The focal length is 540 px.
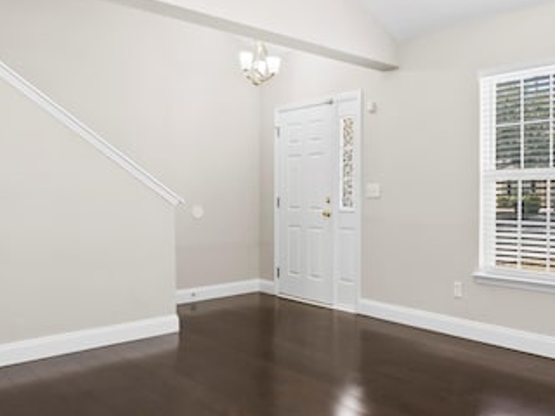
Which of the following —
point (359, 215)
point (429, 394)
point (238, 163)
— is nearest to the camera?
point (429, 394)

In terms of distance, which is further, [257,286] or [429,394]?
[257,286]

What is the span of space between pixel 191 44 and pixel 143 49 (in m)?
0.56

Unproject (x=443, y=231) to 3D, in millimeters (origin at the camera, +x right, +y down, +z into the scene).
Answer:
(1441, 204, 4512)

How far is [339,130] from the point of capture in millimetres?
5670

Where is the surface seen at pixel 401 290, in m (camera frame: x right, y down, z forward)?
(1.17, 0.77, 4.94)

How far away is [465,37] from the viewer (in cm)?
426

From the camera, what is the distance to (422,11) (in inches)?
171

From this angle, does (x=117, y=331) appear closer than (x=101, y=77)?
Yes

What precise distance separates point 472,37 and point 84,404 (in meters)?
3.77

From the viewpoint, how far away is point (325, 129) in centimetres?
584

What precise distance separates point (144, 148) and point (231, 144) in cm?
104

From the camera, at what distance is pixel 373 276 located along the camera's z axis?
17.2 feet

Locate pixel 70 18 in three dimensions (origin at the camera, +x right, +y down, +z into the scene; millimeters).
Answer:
(-1906, -1813, 5582)

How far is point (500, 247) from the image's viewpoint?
410cm

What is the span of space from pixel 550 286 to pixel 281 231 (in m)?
3.43

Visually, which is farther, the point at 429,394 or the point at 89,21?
the point at 89,21

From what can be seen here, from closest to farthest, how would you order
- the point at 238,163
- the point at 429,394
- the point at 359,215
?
the point at 429,394 < the point at 359,215 < the point at 238,163

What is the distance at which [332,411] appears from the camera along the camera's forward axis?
3.04 meters

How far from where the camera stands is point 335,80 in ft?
18.6

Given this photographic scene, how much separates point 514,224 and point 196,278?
368cm

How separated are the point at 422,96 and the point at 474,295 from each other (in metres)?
1.81

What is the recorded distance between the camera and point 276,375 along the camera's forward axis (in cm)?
372
